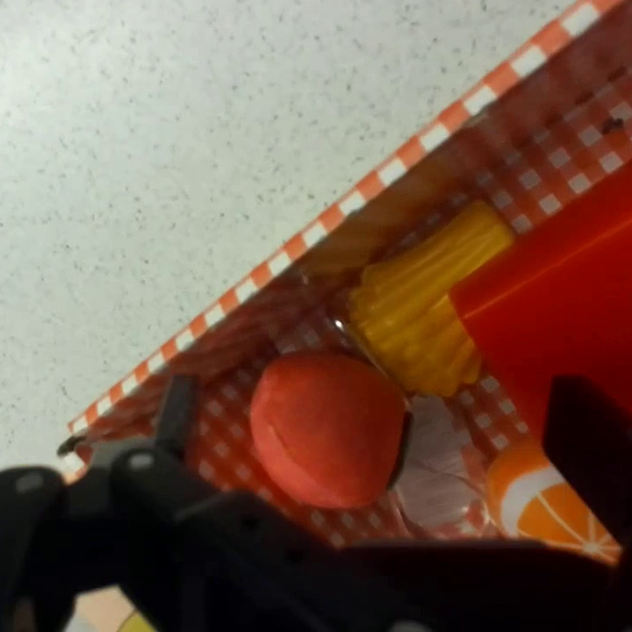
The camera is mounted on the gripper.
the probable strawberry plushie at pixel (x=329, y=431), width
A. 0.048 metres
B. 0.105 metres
A. 0.048 metres

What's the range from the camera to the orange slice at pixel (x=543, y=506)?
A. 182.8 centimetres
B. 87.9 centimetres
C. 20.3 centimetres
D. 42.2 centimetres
C. 20.3 centimetres

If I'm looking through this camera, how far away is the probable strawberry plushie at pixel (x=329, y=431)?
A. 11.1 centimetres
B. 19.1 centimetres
B. 19.1 centimetres

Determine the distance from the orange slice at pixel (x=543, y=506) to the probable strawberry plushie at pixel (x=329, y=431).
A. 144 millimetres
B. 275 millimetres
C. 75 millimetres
C. 75 millimetres

